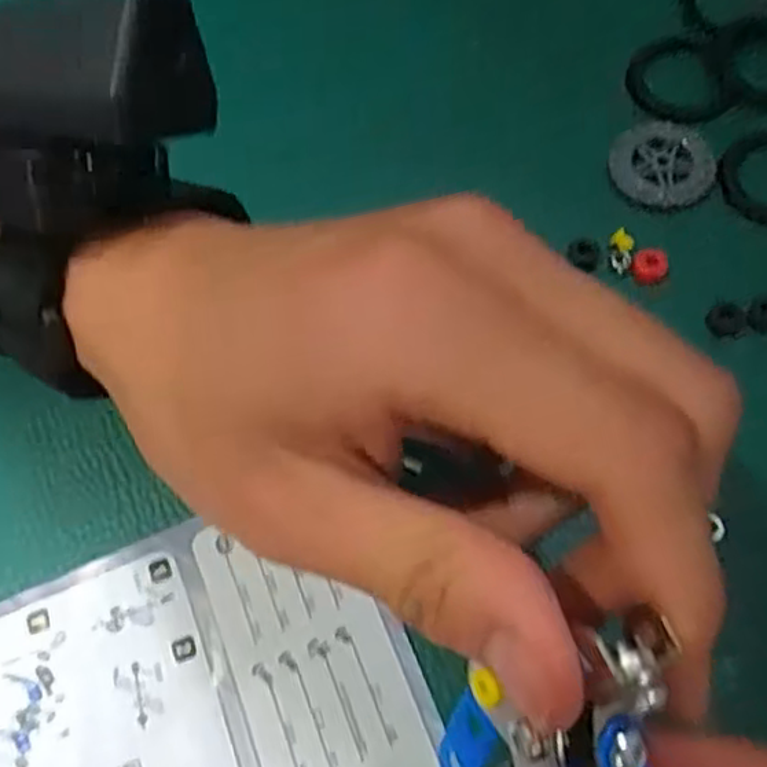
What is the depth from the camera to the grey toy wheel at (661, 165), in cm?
26.9
